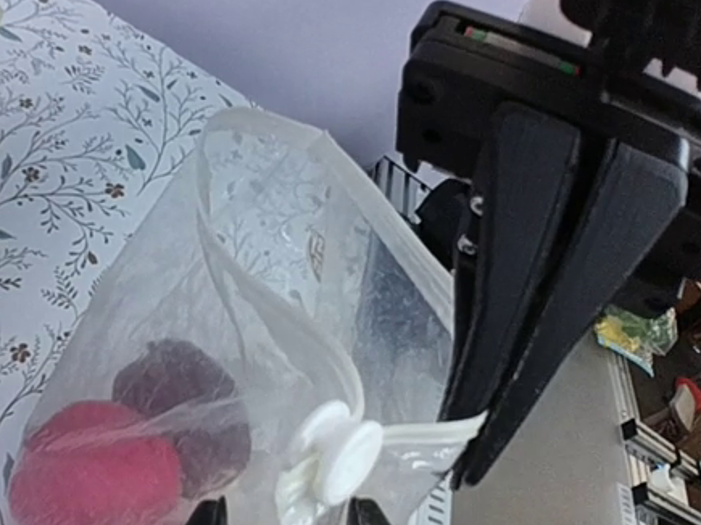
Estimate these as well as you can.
The spot at pixel (680, 367) sits 3475 millimeters from the camera.
As far as I can tell, the spot at pixel (692, 184) is 122 millimeters from the camera.
Of the spot at pixel (534, 306) and the spot at pixel (688, 58), the lower depth value goes to the spot at pixel (688, 58).
Seen from the camera, the spot at pixel (561, 390) lies at a depth of 700 millimeters.
The distance from the camera to the spot at pixel (490, 301) is 108 millimeters.
The camera is separated from the spot at pixel (671, 148) by 106 millimeters.
